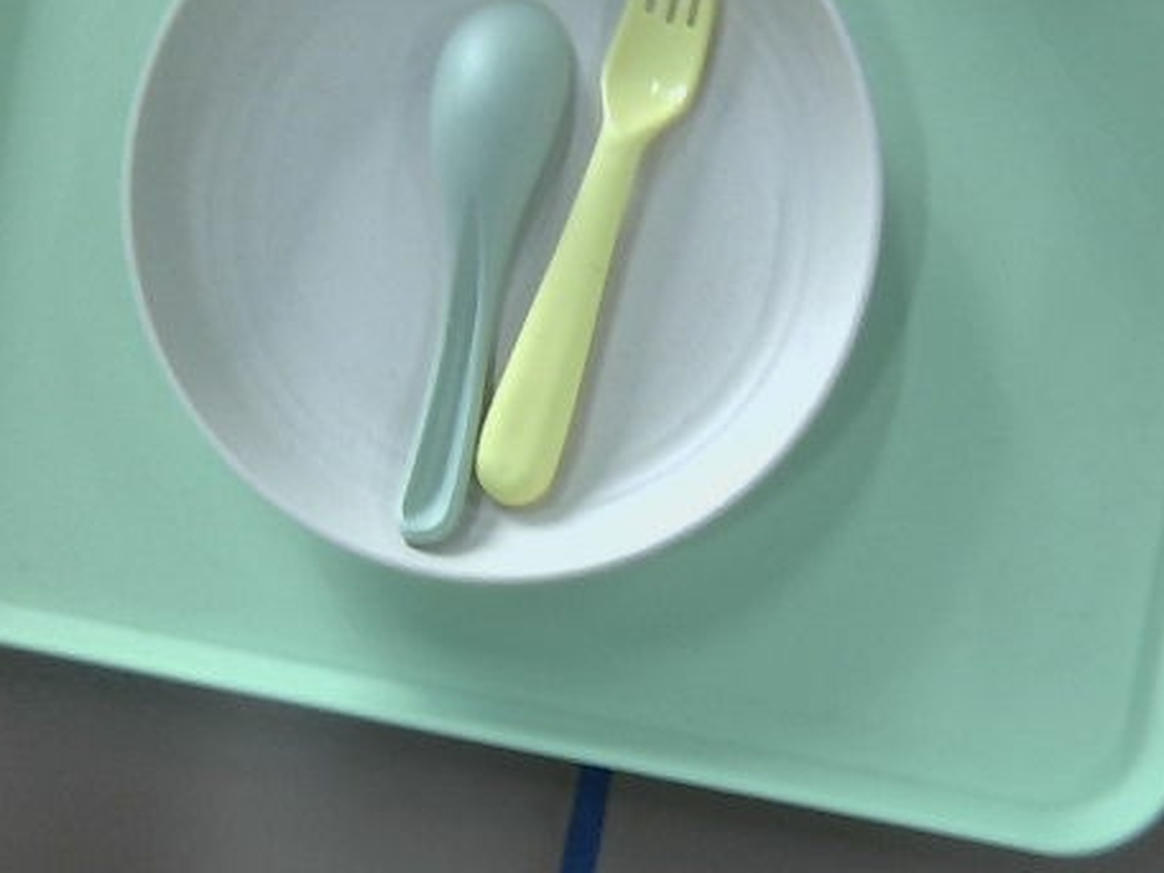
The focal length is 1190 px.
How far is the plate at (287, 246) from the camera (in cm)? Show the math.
Actual size ≈ 19.6 cm
Edge pixels: (128, 257), (874, 257)
Apparent size = 874 − 128 = 746 px
Depth = focal length × actual size / apparent size = 1190 × 19.6 / 746 = 31.3 cm
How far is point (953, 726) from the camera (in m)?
0.33
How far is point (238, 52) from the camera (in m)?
0.32
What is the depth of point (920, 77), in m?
0.33
